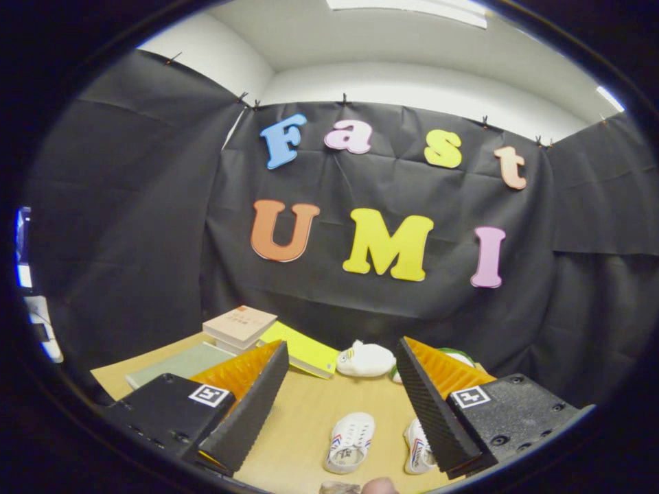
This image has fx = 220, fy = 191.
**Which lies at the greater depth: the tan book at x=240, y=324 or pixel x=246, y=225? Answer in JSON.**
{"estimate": "pixel x=246, y=225"}

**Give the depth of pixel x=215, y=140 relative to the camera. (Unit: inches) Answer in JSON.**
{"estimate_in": 41.4}

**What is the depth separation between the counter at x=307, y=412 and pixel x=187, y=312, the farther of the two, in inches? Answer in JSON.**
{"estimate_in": 22.4}

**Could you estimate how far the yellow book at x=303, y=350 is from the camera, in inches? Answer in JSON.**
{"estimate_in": 24.9}

